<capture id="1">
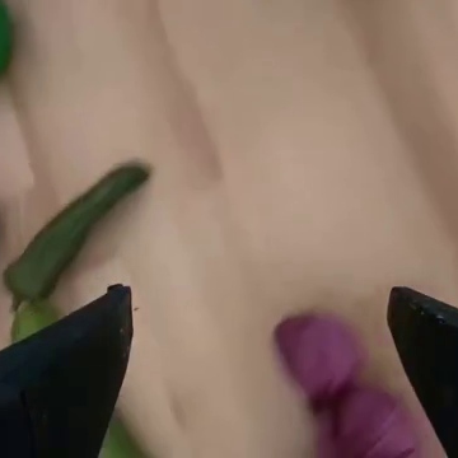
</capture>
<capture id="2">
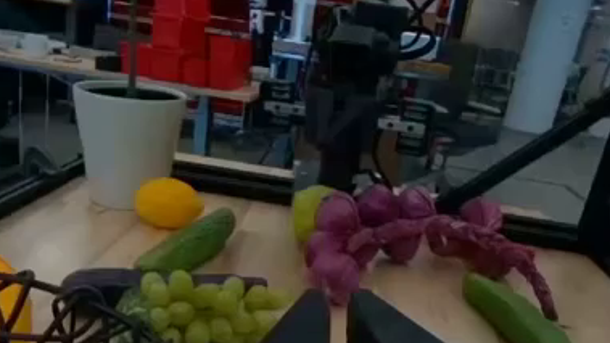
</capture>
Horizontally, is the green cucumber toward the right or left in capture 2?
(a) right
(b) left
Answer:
b
